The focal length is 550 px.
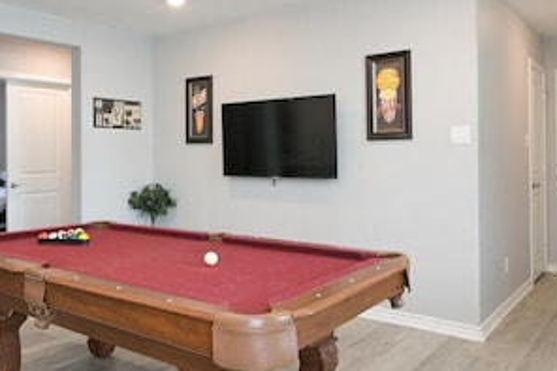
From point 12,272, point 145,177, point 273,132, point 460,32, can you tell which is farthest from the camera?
point 145,177

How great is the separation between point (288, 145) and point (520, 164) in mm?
1936

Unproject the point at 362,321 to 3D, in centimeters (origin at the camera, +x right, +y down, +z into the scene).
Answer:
(57, 94, 405)

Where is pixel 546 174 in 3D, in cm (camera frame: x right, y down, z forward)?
(261, -14, 575)

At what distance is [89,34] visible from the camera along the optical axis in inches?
184

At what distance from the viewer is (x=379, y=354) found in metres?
3.40

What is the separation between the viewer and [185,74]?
5.07 metres

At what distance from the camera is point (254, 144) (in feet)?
14.9

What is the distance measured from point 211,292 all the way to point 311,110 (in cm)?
257

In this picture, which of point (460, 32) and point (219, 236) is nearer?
point (219, 236)

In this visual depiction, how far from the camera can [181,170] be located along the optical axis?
5.15m

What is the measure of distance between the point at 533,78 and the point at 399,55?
2.01 m

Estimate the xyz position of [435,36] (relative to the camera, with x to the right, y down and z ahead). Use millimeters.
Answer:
(1035, -1009, 3747)

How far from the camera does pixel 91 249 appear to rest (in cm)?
270

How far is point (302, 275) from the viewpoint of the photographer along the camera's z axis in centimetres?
222

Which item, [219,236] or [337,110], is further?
[337,110]

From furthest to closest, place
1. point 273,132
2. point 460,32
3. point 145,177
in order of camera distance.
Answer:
point 145,177 > point 273,132 > point 460,32

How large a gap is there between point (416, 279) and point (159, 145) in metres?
2.73

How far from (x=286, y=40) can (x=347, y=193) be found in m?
1.33

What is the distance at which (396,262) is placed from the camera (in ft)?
7.69

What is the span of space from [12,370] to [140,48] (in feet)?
11.1

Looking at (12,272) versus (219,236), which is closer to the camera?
(12,272)

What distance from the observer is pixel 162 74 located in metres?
5.25
